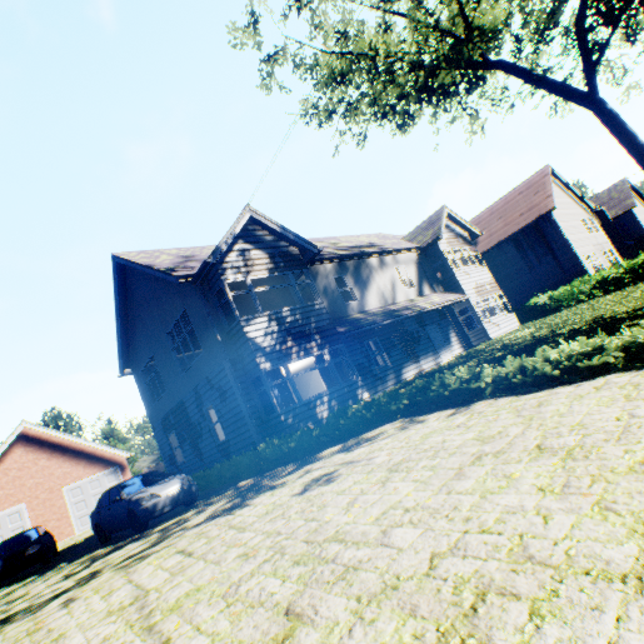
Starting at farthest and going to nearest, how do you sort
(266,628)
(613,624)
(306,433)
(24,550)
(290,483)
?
1. (24,550)
2. (306,433)
3. (290,483)
4. (266,628)
5. (613,624)

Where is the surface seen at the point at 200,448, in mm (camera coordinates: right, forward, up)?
(-5331, 16985, -5520)

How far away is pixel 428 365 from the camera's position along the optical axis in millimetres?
20780

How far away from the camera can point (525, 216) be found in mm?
33512

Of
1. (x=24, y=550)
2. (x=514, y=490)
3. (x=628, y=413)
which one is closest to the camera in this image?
(x=514, y=490)

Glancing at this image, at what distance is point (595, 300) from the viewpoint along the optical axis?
24.2 m

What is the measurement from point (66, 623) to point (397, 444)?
5.81 m

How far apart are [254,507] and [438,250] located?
67.9ft

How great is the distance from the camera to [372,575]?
348 cm

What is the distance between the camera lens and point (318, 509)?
5.72 meters

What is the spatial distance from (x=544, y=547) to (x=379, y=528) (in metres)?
1.77

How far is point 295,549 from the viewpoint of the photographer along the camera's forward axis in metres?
4.60

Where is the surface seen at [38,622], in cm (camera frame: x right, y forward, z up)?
(-398, 524, -420)

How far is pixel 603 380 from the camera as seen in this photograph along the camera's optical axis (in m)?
7.11

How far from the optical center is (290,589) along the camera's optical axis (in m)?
3.72

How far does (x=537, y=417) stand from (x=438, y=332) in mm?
16599

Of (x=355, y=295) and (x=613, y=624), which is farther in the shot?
(x=355, y=295)

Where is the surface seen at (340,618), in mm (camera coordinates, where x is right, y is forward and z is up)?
(134, 3025, -2273)

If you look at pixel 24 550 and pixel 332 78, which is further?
pixel 332 78

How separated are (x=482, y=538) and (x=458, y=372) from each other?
7.00 metres

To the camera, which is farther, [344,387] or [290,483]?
[344,387]

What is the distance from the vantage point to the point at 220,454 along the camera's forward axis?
51.5ft

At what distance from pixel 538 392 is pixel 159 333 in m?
15.3
